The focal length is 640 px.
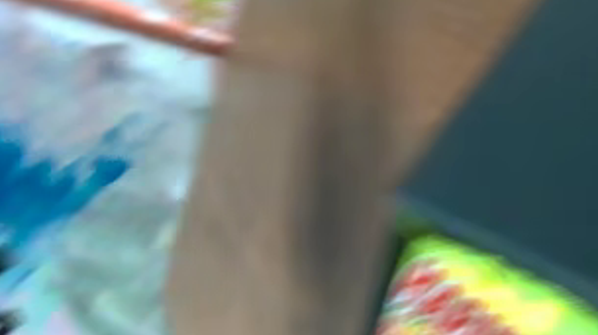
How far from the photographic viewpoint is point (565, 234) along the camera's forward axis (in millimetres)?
206

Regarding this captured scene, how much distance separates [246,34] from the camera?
90.3cm

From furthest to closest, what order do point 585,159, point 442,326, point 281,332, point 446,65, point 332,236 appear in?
1. point 281,332
2. point 332,236
3. point 446,65
4. point 442,326
5. point 585,159

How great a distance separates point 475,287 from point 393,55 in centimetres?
27.7

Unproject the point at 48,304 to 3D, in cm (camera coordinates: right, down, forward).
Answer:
(-38.0, 21.3, 107.7)

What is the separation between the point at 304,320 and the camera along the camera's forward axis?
1.860 feet

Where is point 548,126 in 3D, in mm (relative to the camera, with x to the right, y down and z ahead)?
(102, -17, 248)

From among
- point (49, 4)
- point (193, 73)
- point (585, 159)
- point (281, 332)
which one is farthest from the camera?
point (193, 73)

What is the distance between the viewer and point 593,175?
0.697ft

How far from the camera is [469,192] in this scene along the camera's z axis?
0.262 metres

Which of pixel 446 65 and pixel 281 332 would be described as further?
pixel 281 332

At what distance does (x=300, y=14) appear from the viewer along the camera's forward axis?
71.0 centimetres

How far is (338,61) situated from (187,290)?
18.81 inches

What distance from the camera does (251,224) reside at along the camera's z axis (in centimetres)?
73.7

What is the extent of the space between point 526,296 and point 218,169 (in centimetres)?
69.7

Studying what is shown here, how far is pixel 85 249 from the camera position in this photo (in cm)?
106.5

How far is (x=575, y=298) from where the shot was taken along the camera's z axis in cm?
19.5

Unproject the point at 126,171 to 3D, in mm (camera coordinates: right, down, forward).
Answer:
(-256, 6, 1041)

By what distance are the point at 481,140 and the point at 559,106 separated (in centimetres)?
4.0

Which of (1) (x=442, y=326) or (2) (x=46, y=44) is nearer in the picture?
(1) (x=442, y=326)

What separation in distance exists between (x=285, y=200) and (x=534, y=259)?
45.1 centimetres

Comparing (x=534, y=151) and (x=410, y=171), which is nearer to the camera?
(x=534, y=151)

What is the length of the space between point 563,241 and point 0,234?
96.5 cm
